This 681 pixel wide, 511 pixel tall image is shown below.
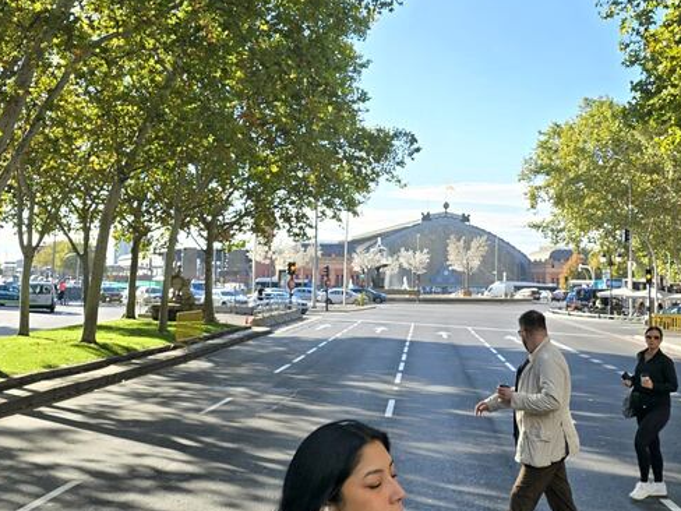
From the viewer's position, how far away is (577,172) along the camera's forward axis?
59.1 metres

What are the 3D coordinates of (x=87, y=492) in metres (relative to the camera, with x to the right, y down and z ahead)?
(-2.45, 2.31, 8.63)

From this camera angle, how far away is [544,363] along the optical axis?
5.74 meters

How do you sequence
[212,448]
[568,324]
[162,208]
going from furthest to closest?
[568,324] > [162,208] > [212,448]

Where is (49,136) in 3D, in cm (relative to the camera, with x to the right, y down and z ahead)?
(-763, -315, 2350)

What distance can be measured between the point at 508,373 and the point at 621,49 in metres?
8.63

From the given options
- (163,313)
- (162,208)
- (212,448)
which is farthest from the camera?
(162,208)

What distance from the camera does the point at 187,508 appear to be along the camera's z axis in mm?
7842

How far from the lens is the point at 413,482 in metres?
8.81

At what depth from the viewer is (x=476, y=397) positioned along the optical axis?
16455mm

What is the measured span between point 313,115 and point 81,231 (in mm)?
21225

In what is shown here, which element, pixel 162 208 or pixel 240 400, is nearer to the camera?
pixel 240 400

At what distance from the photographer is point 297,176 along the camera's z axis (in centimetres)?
3925

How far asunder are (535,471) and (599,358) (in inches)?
852

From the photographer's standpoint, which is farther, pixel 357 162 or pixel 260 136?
pixel 357 162

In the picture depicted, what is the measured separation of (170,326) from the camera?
115 feet

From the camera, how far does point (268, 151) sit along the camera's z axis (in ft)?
102

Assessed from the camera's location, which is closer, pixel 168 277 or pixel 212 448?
pixel 212 448

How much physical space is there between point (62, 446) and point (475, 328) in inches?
1390

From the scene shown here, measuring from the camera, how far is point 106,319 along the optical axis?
45.0 m

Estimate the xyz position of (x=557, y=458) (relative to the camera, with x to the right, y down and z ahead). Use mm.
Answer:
(1472, 1378, 5693)

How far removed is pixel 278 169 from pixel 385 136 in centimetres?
1535

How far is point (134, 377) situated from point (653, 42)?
13562 millimetres
